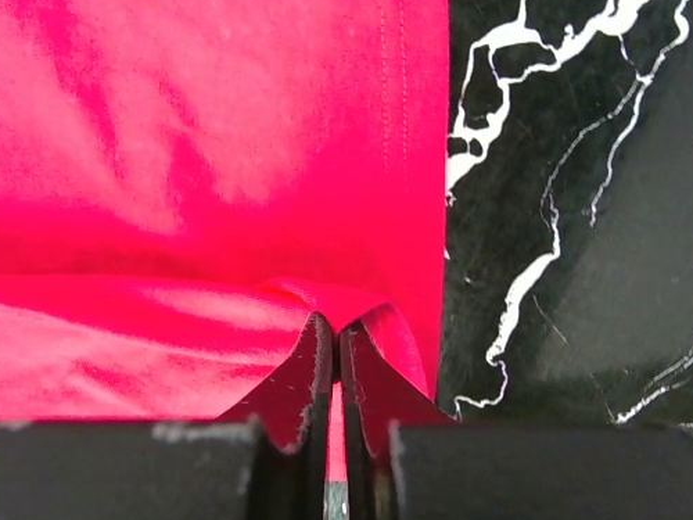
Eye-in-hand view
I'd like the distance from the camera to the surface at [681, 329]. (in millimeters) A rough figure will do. 195 millimetres
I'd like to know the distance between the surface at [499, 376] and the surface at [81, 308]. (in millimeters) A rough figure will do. 157 millimetres
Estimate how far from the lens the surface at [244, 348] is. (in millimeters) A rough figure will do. 188 millimetres
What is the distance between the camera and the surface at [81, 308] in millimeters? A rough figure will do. 189 millimetres
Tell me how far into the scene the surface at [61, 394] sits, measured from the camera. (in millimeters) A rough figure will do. 205 millimetres
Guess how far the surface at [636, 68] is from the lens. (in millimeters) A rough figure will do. 166 millimetres
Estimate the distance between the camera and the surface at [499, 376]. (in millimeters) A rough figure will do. 211 millimetres
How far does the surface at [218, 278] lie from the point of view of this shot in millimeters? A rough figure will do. 199 millimetres
